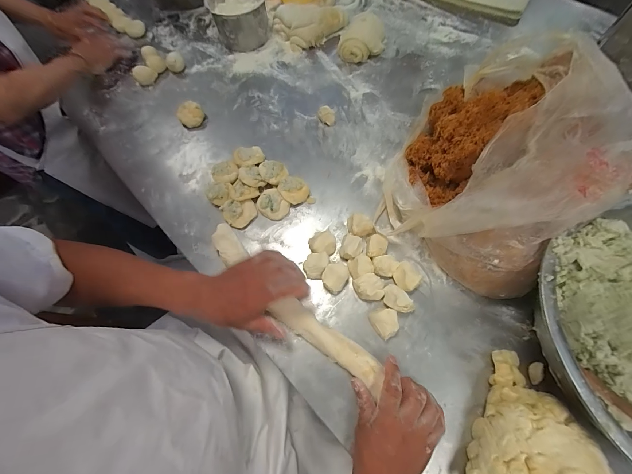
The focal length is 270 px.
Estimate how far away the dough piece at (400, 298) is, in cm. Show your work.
Edge pixels: (384, 292), (414, 307)
Actual size ≈ 5.4 cm
Apparent size = sqrt((414 - 384)^2 + (307 - 292)^2) = 34 px
Depth = focal length * actual size / apparent size = 270 * 5.4 / 34 = 42.9 cm
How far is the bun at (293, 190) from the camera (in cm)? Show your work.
Edge pixels: (284, 178), (303, 202)
Actual size ≈ 6.1 cm
Apparent size = sqrt((303 - 284)^2 + (202 - 178)^2) = 31 px
Depth = focal length * actual size / apparent size = 270 * 6.1 / 31 = 53.1 cm
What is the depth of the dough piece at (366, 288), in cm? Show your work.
Edge pixels: (352, 286), (384, 286)
Actual size ≈ 5.3 cm
Apparent size = 384 - 352 = 32 px
Depth = focal length * actual size / apparent size = 270 * 5.3 / 32 = 44.7 cm
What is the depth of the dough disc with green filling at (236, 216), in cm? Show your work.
Edge pixels: (221, 213), (258, 213)
Actual size ≈ 6.9 cm
Apparent size = 258 - 221 = 37 px
Depth = focal length * actual size / apparent size = 270 * 6.9 / 37 = 50.4 cm
